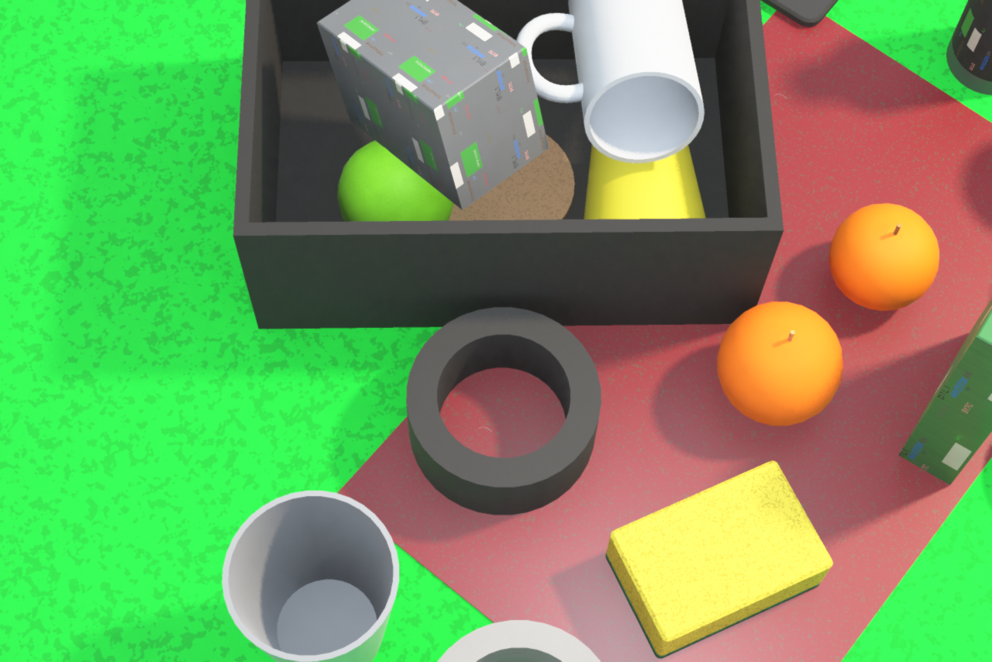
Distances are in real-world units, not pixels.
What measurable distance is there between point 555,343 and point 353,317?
0.420ft

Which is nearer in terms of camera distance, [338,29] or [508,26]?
[338,29]

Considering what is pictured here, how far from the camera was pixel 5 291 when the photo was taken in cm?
102.3

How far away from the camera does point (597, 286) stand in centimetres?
96.9

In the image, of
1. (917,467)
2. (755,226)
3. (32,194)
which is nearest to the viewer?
(755,226)

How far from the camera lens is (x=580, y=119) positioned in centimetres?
107.6

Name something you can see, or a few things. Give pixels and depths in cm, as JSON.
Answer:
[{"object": "box", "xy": [437, 91], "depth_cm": 89.3}, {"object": "cup", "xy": [312, 578], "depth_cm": 94.0}]

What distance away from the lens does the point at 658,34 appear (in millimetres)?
941

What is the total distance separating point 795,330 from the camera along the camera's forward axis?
944mm

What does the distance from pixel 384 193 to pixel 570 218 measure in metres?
0.13

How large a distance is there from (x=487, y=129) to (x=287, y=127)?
0.657 feet

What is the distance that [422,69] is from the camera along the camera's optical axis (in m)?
0.91

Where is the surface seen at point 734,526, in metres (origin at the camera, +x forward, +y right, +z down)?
(0.922, 0.132, 0.108)

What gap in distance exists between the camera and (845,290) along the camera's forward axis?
39.32 inches

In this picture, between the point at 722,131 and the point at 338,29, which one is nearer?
the point at 338,29

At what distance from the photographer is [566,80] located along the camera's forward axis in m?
1.09

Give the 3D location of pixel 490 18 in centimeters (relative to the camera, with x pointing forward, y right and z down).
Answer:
(105.2, -0.4, -19.7)

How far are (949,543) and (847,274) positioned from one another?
167 millimetres
